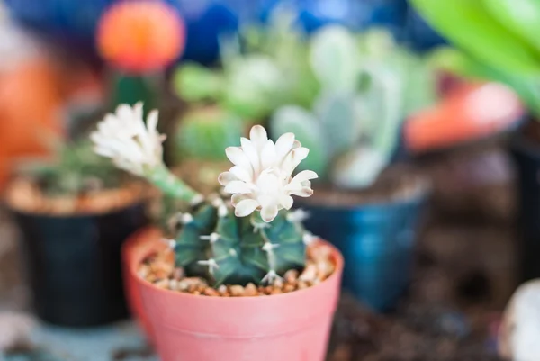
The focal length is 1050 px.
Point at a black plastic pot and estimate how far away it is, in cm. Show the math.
Pixel: (78, 265)
Edges: (66, 324), (87, 216)
Size in pixels = √((87 - 66)² + (324 - 216)²) = 110 px
Real size ≈ 5.3 cm
Depth = focal length · real size / size in pixels = 1050 · 5.3 / 110 = 50.6 cm
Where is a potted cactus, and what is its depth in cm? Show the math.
Pixel: (362, 156)
Edges: (354, 34), (373, 307)
Size in pixels = √((373 - 354)² + (307 - 34)²) = 274 px
Real size ≈ 13.9 cm
Depth = focal length · real size / size in pixels = 1050 · 13.9 / 274 = 53.3 cm
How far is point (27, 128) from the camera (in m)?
0.693
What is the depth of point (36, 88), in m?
0.710
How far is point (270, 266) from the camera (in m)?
0.412
